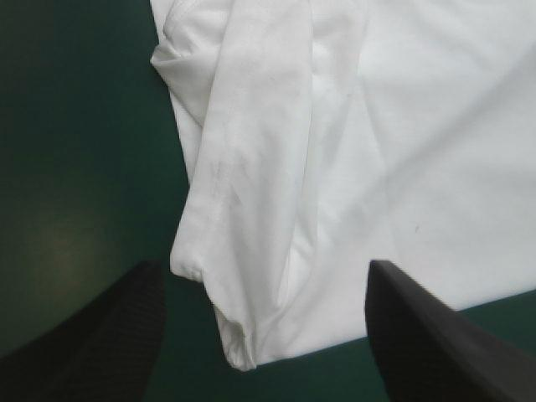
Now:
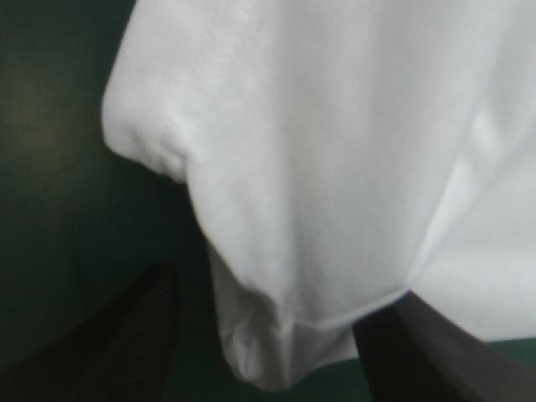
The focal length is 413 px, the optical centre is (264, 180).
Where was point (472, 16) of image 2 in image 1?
[284, 214]
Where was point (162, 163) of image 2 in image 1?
[192, 275]
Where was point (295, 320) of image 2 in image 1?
[251, 332]
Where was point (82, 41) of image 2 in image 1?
[161, 234]
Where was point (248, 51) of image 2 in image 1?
[219, 230]
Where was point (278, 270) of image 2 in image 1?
[241, 310]
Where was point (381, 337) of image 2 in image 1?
on the gripper
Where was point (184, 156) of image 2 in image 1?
[201, 271]
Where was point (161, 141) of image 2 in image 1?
[192, 266]
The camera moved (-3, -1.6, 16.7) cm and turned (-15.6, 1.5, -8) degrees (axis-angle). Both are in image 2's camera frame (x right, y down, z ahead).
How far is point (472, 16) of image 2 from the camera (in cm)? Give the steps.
Same point in image 1: (284, 214)
Lens distortion: small
Without the rotation = (284, 214) rotated by (15.6, -1.5, 8) degrees = (276, 103)
Parallax in x = 276 - 472 = -196 px
Pixels from centre = 276 - 264 = 12 px
Depth = (focal length · move right - pixels from centre · move ahead) / parallax = (413 · (-3) - 12 · 16.7) / (-196) = (-1239 - 200.4) / (-196) = -1439.4 / (-196) = 7.3 cm
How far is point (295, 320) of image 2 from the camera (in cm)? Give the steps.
Same point in image 1: (251, 332)
Lens distortion: small
Without the rotation = (251, 332) rotated by (15.6, -1.5, 8) degrees = (229, 210)
Parallax in y = 210 - 320 = -110 px
Pixels from centre = 210 - 180 = 30 px
Depth = (focal length · move down - pixels from centre · move ahead) / parallax = (413 · (-1.6) - 30 · 16.7) / (-110) = (-660.8 - 501) / (-110) = -1161.8 / (-110) = 10.6 cm
